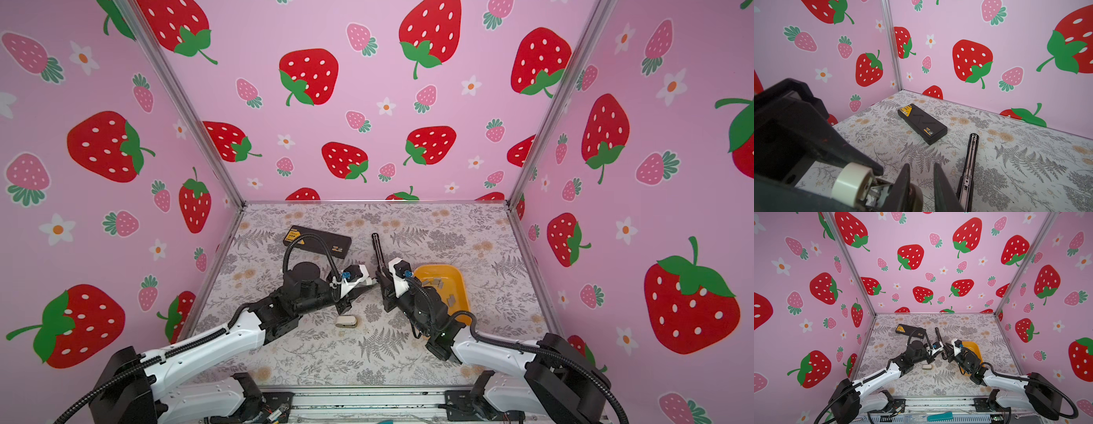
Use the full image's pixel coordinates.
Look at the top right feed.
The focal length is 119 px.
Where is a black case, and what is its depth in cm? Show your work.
Location: (921, 124)
Edges: (914, 130), (929, 114)
Apparent size = sqrt((929 - 914)**2 + (130 - 114)**2) = 22 px
True size ~ 9.1 cm
Distance = focal length * true size / apparent size = 119 * 9.1 / 22 = 49.2 cm
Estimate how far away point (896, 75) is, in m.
0.847
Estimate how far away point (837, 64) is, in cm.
57.3
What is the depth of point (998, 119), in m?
0.478
